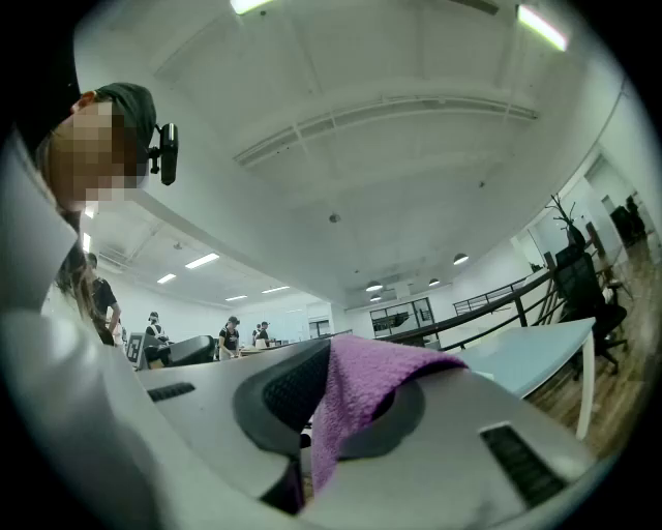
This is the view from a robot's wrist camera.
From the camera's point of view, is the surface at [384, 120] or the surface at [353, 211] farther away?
surface at [353, 211]
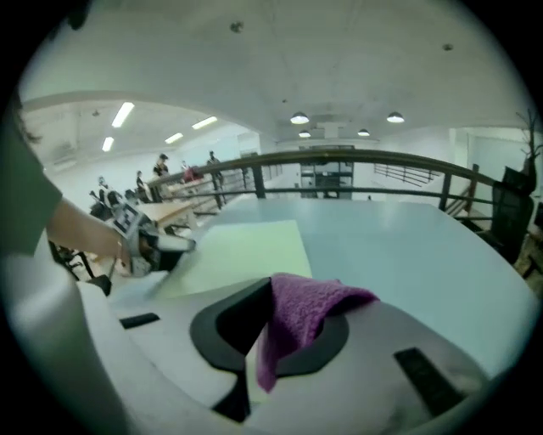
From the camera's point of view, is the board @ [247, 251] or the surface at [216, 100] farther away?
surface at [216, 100]
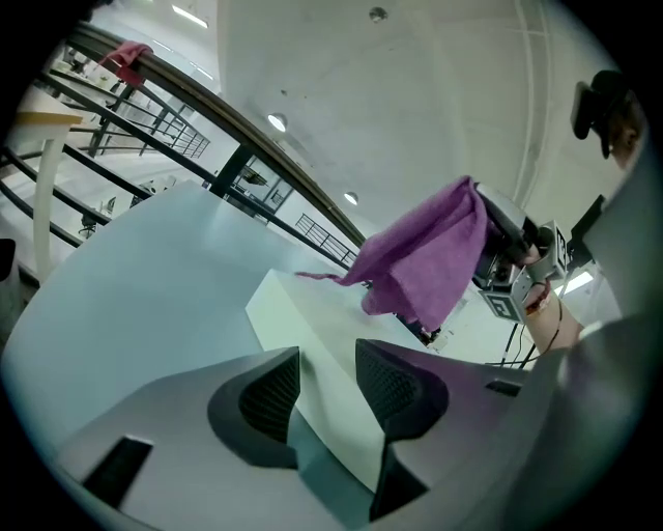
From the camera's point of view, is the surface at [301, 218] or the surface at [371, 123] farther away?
surface at [301, 218]
